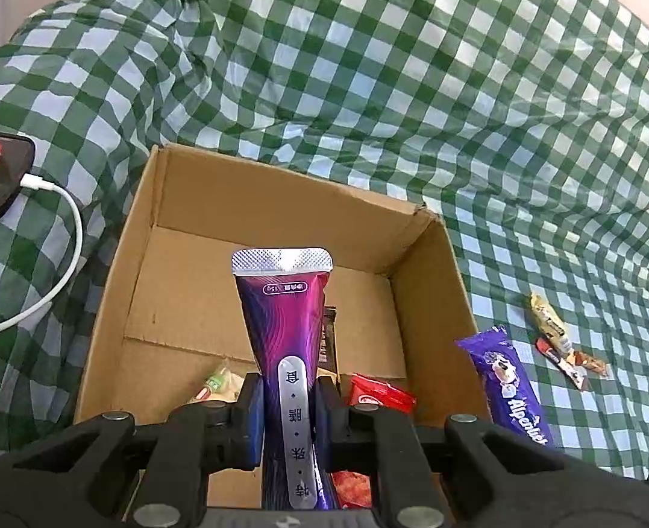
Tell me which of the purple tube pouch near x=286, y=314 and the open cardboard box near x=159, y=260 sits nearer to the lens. The purple tube pouch
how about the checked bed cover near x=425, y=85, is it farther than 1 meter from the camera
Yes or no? No
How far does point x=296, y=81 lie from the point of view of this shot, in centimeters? Approx. 61.0 centimeters
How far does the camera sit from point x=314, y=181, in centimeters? Approx. 40.5 centimeters
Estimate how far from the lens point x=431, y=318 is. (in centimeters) Approx. 41.2 centimeters
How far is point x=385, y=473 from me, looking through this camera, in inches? Approx. 2.9 inches
